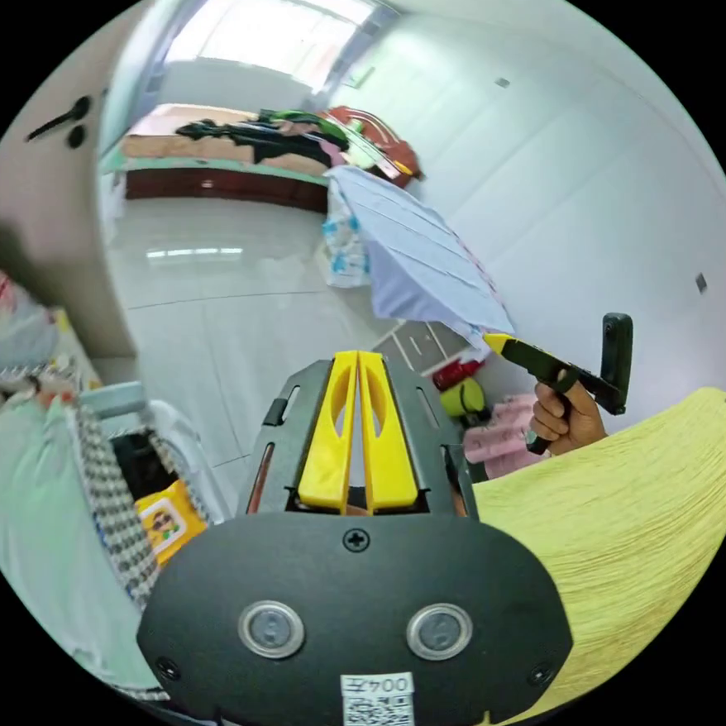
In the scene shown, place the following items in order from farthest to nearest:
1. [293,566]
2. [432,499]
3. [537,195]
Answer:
1. [537,195]
2. [432,499]
3. [293,566]

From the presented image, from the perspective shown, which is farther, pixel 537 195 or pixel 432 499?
pixel 537 195

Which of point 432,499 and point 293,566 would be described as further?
point 432,499

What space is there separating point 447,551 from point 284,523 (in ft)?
0.133

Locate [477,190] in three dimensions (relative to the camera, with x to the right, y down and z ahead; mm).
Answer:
(1015, -1500, 1571)

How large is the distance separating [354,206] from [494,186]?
1.568 m

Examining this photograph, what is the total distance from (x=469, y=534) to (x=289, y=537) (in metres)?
0.045

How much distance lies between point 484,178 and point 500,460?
2.278 metres

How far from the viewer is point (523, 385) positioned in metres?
1.773

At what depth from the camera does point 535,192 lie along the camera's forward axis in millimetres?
1240

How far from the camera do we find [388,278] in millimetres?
852

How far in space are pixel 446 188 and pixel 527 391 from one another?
1987 mm

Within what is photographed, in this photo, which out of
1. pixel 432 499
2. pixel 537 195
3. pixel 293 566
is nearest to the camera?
pixel 293 566

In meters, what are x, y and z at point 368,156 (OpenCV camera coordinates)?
(0.072, -2.145, 1.866)

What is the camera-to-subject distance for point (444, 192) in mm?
1789

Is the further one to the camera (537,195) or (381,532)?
(537,195)

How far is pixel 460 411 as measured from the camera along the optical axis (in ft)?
6.225

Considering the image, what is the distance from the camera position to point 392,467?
70 mm

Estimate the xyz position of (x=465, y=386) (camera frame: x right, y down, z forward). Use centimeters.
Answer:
(89.3, 20.4, 190.8)

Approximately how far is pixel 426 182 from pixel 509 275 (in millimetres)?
1251

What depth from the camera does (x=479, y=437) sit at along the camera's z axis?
1.538 metres

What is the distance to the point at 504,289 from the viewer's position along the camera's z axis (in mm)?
1699

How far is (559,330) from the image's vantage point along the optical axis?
1441 mm
